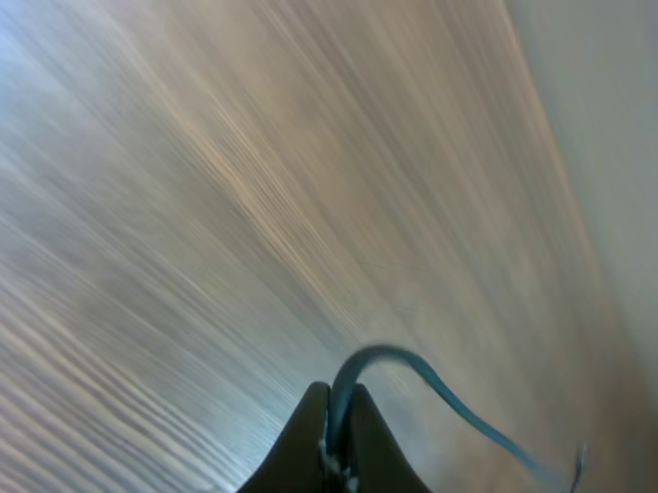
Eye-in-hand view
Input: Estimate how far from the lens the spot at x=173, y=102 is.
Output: 10.7 inches.
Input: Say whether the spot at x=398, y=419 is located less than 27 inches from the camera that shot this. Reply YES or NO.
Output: YES.
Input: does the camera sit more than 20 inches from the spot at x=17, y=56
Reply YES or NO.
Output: NO.
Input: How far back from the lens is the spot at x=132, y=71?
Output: 10.1 inches.
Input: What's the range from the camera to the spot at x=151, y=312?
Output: 10.6 inches.
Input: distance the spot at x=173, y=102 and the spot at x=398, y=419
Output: 12.7 inches.
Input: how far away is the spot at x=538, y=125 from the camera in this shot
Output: 20.5 inches.
